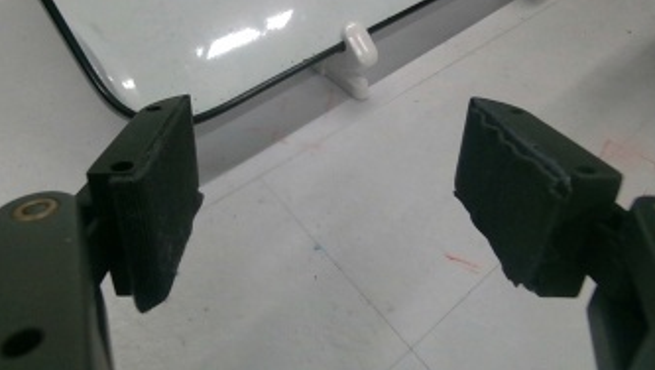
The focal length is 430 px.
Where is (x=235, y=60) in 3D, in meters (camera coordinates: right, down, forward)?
(-0.039, -0.052, 0.174)

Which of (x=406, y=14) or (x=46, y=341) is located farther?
(x=406, y=14)

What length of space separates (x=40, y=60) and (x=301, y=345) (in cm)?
20.7

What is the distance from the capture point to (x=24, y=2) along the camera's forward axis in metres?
0.251

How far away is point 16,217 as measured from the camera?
6.9 cm

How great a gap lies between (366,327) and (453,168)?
87 millimetres

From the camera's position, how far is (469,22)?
0.273 m

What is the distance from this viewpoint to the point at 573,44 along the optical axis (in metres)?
0.269

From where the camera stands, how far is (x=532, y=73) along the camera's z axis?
24.8cm

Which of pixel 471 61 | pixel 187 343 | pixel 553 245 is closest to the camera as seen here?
pixel 553 245

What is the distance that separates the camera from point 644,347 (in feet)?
0.211

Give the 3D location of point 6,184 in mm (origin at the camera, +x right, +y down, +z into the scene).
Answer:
(-139, 0, 176)

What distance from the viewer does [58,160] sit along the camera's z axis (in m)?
0.185

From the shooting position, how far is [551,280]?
8.6 centimetres

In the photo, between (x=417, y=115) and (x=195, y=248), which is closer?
(x=195, y=248)

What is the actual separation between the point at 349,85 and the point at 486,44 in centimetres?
10.0

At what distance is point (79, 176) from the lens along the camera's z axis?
0.181 metres

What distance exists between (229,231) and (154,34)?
82 millimetres

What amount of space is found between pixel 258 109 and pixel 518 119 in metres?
0.142

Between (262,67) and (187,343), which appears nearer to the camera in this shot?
(187,343)

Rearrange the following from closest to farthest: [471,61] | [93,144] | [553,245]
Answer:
[553,245] < [93,144] < [471,61]

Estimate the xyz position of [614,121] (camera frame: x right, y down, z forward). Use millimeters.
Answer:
(151, -34, 231)

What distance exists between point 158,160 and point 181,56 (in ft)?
0.318
